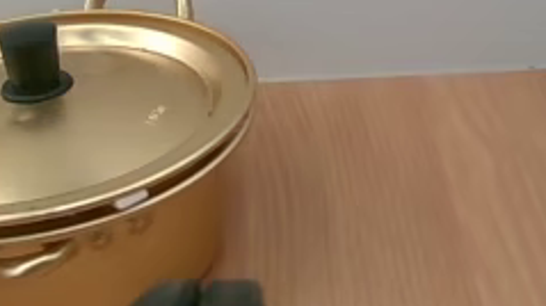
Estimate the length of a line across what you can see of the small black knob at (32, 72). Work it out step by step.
Real span ≈ 3.0 cm
Edge pixels: (18, 24), (41, 101)
Span in the image = √((41 - 18)² + (101 - 24)²) = 80 px
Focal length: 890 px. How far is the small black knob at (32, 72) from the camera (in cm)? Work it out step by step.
Distance = focal length × real span / span in the image = 890 × 3.0 / 80 = 33.4 cm
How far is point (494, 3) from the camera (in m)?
0.486
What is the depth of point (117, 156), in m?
0.304
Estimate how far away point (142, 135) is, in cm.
31.6
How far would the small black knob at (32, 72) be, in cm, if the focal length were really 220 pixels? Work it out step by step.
Distance = focal length × real span / span in the image = 220 × 3.0 / 80 = 8.2 cm
